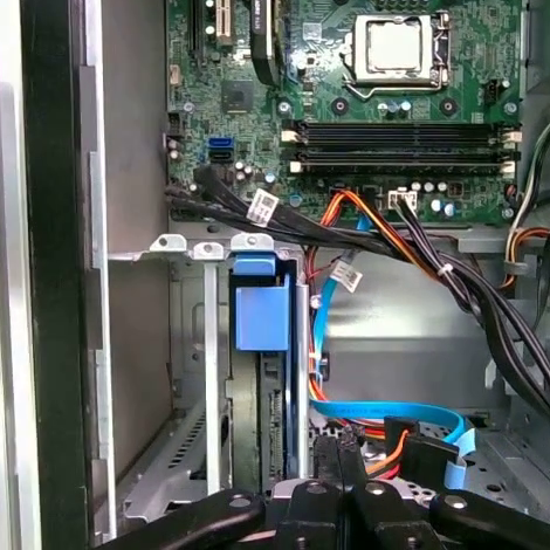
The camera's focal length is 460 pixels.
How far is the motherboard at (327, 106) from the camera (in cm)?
31.8
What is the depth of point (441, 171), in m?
0.311
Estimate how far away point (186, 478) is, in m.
0.230
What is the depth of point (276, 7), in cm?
25.0
